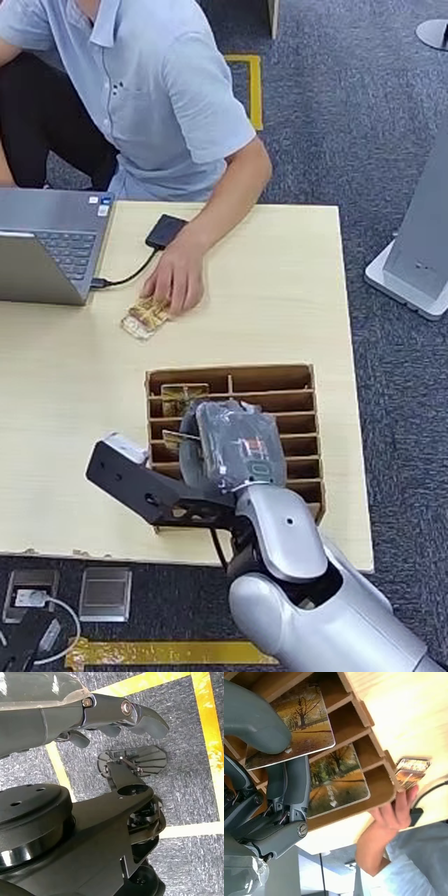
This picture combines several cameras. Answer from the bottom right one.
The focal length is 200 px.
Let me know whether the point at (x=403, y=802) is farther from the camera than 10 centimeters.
yes
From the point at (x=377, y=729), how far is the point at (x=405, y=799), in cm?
~15.1 centimeters
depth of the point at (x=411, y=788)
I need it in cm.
Looks like 36.4 centimeters.
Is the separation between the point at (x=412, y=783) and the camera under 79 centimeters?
yes
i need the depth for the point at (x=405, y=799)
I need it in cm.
That's 36.1 centimeters.
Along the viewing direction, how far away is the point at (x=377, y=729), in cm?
26.1 centimeters or so.
